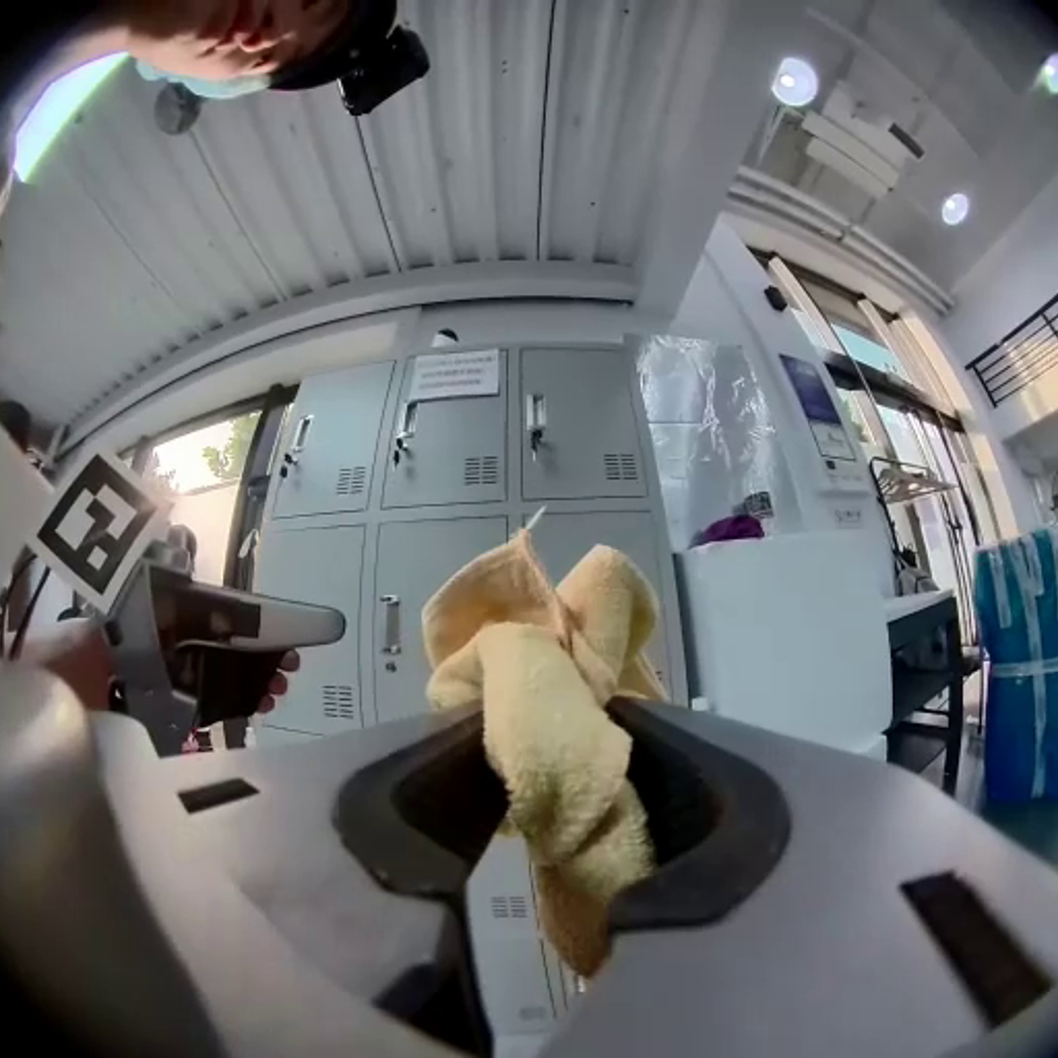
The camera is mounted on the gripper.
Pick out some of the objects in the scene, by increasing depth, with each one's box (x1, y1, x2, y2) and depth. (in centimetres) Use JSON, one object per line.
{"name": "white cabinet", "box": [678, 529, 893, 756], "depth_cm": 50.6}
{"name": "gray metal locker", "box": [256, 527, 366, 736], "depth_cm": 52.8}
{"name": "gray metal locker", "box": [372, 517, 508, 723], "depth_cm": 55.3}
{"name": "white cabinet", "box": [256, 347, 670, 736], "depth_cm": 57.9}
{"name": "gray metal locker", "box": [533, 512, 672, 688], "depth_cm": 59.0}
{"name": "purple cloth", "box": [692, 515, 765, 546], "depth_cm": 59.7}
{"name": "gray metal locker", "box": [273, 362, 395, 519], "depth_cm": 60.4}
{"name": "gray metal locker", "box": [382, 353, 506, 508], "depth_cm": 62.0}
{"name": "gray metal locker", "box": [521, 349, 647, 500], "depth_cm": 66.7}

